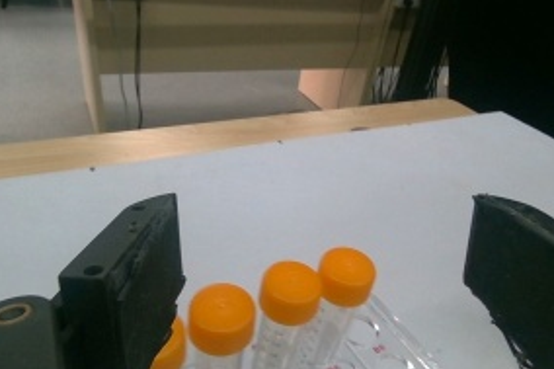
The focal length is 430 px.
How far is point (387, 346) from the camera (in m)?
0.19
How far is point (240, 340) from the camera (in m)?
0.13
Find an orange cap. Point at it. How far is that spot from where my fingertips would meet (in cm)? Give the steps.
Where the fingertips would meet: at (318, 222), depth ≈ 11.2 cm
Orange cap: at (221, 307), depth ≈ 13.0 cm
Forward = object depth - fingertip depth = 13.0 - 11.2 = 1.8 cm
Right of the fingertips ≈ -2.8 cm
Down from the fingertips ≈ 2.7 cm
Total distance = sqrt(forward^2 + right^2 + down^2) = sqrt(1.8^2 + (-2.8)^2 + 2.7^2) = 4.3 cm
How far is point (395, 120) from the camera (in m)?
0.62
